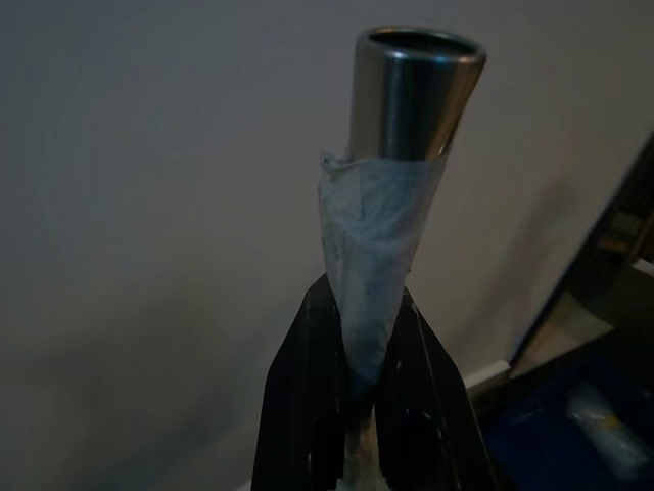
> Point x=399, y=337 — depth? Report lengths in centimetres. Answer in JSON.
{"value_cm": 7.4}
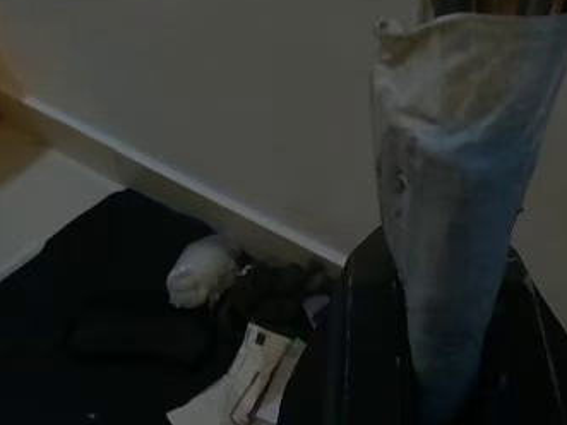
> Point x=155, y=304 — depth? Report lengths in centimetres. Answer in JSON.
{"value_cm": 89.5}
